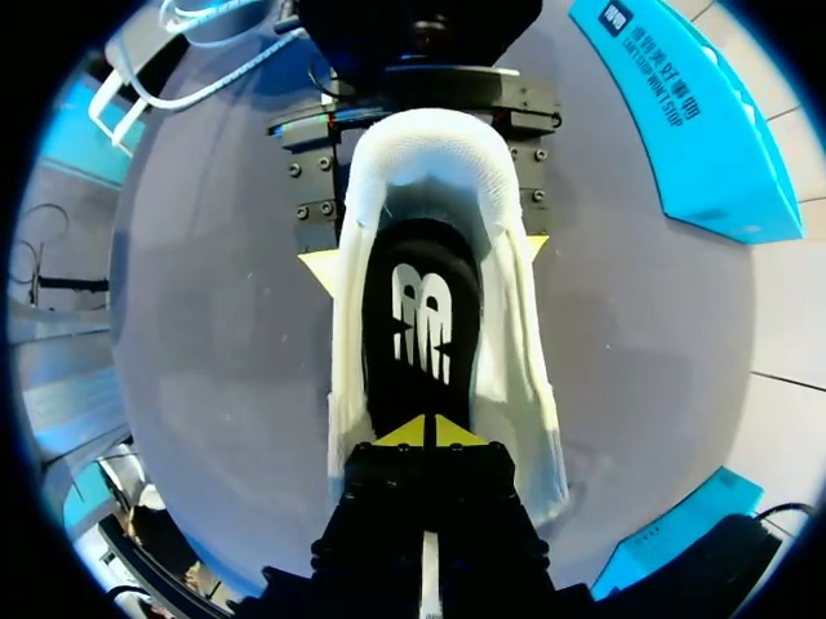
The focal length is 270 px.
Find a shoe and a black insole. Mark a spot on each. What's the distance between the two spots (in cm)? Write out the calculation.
Shoe: at (436, 325), depth ≈ 10.9 cm
Black insole: at (422, 297), depth ≈ 10.8 cm
Difference across the image ≈ 1.3 cm
Depth difference = 10.9 − 10.8 = 0.1 cm
Straight-line distance = √(difference across the image² + depth difference²) = √(1.3² + 0.1²) = 1.3 cm
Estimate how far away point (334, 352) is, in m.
0.085
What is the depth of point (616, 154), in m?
0.173
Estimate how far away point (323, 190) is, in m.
0.102
